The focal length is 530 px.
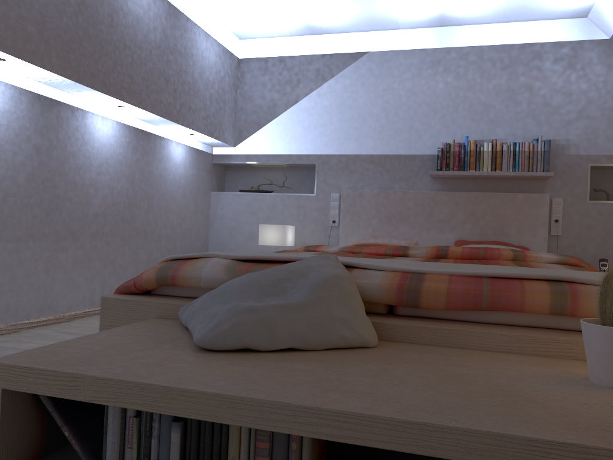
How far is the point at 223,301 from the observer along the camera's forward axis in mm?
1458

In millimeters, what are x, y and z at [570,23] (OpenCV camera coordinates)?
(2073, -1621, 4174)

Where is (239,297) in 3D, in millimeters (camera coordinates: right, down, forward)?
(-183, 185, 1456)

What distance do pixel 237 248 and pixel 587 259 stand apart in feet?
9.62

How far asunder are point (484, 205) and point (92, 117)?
296cm

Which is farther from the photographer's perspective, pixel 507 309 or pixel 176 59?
pixel 176 59

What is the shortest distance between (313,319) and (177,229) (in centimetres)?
329

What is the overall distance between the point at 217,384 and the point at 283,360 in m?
0.25

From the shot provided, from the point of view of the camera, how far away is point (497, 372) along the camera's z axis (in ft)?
3.98

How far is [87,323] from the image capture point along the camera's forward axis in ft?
10.5

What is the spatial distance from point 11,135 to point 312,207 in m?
2.54

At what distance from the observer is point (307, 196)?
476 cm

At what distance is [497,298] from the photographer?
1518 millimetres

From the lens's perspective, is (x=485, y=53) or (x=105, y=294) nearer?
(x=105, y=294)

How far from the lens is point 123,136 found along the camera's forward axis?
370 centimetres

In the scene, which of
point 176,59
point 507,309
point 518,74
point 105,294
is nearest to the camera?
point 507,309

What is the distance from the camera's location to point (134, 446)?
110 centimetres

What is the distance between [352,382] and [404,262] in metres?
1.02

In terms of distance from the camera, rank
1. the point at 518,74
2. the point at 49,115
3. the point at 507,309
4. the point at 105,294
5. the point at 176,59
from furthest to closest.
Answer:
the point at 518,74 > the point at 176,59 > the point at 105,294 > the point at 49,115 > the point at 507,309

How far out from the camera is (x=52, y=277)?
10.2 ft

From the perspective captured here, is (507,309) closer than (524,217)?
Yes

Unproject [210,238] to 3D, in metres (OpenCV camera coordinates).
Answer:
(-0.91, 0.08, 5.02)

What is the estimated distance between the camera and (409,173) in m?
4.50
